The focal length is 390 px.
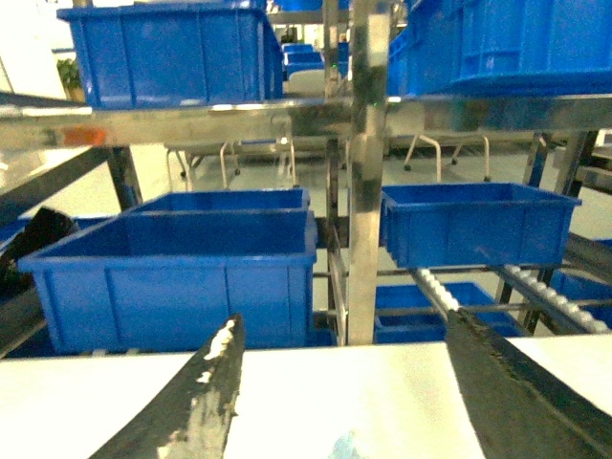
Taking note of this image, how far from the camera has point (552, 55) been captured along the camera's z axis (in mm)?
406

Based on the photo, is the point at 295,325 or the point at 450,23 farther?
the point at 295,325

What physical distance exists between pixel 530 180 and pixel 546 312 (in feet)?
1.75

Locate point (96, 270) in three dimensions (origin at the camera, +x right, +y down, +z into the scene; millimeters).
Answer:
(-348, 55, 605)

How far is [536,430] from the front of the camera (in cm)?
7.0

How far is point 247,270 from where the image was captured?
610 millimetres

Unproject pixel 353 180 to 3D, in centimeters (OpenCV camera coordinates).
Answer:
(4.7, -6.9, 48.3)

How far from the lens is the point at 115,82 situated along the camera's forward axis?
69.5 cm

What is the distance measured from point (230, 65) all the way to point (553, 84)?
20.11 inches

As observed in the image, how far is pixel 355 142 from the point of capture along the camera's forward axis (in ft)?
1.49

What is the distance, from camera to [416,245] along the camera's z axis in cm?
100.4

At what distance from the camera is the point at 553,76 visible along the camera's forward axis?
1.353 feet

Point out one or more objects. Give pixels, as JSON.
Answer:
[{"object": "white table", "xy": [287, 392]}]

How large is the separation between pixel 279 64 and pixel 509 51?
64.0cm

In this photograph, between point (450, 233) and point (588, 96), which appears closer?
point (588, 96)

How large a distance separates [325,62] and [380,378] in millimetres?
898

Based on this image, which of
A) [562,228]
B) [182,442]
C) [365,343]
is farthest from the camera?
[562,228]

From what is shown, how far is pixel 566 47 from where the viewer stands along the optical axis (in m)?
0.40
